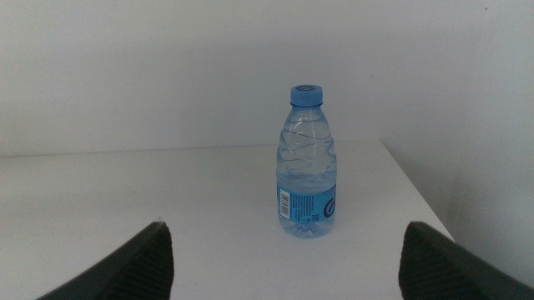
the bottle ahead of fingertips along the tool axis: 26.1 cm
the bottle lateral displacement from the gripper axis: 3.3 cm right
